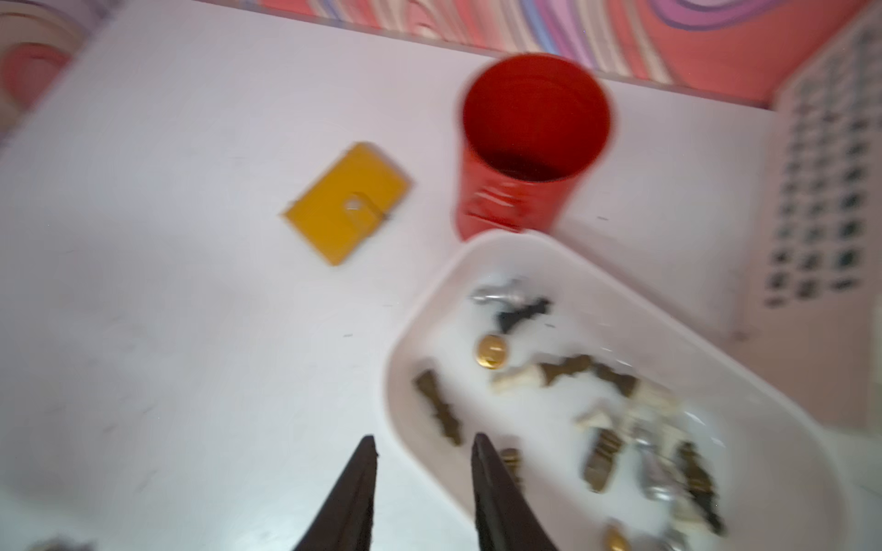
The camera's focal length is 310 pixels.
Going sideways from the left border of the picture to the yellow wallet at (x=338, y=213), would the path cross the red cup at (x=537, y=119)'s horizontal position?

no

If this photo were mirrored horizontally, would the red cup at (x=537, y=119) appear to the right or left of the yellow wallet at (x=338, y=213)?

left

